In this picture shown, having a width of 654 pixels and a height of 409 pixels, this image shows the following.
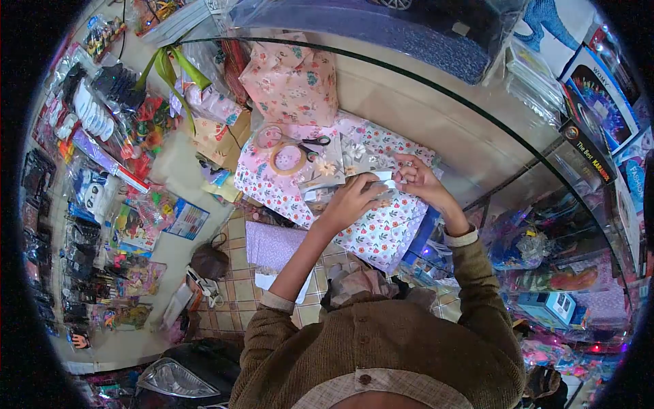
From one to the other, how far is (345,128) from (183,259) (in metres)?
1.479

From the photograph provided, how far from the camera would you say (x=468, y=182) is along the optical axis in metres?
0.536

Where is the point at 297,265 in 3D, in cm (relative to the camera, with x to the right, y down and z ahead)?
(-8.4, 12.3, 39.1)

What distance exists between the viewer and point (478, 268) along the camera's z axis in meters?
0.345

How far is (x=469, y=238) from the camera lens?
0.363 metres

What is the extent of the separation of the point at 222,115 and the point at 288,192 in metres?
0.256

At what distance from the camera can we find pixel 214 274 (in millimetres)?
1315

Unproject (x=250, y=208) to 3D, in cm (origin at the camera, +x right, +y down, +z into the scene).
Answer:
(-62.0, 3.7, 134.8)

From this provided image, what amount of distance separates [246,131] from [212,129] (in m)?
0.175

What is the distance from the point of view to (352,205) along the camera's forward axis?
38.9 cm

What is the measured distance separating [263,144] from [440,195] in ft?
1.597

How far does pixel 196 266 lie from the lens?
1268 millimetres

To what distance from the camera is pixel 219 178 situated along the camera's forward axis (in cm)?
96.3

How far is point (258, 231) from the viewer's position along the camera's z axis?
135.1 cm

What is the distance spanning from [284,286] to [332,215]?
0.567ft

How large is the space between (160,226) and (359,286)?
3.679 feet

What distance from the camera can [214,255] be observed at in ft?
4.533

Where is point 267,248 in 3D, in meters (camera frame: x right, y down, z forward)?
(-0.503, 0.314, 1.347)
